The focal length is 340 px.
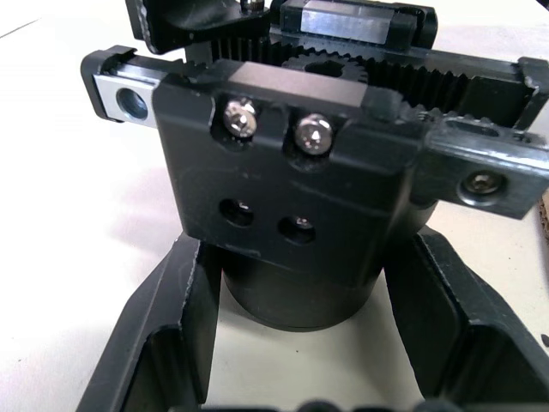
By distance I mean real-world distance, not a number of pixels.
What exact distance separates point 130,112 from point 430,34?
6.3cm

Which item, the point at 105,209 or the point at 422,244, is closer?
the point at 422,244

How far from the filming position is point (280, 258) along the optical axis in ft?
0.199

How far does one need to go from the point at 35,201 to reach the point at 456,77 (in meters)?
0.131

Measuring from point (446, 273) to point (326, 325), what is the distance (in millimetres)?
37

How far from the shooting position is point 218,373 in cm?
8.4

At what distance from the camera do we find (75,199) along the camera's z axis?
0.118 meters

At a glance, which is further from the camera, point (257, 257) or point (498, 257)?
point (498, 257)

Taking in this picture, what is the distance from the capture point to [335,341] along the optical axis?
0.292 ft

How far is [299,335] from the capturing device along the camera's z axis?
0.292 feet

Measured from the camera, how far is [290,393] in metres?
0.080

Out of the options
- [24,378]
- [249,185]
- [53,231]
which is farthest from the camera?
[53,231]

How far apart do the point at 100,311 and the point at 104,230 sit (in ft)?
0.094

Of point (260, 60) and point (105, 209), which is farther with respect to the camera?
point (105, 209)

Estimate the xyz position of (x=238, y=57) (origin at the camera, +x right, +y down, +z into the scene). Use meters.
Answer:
(-0.007, -0.029, 0.068)

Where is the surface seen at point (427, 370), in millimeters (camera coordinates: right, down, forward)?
(31, 34, 67)

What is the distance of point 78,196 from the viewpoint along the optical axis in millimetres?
119

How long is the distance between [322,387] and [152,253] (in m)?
0.061

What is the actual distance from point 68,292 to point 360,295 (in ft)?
0.262

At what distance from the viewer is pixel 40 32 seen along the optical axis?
0.220 metres

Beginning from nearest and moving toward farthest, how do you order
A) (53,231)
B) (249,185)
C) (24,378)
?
(249,185), (24,378), (53,231)

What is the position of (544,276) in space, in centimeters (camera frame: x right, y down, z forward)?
(8.4, 2.3, 10.3)

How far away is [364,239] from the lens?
5.4 centimetres
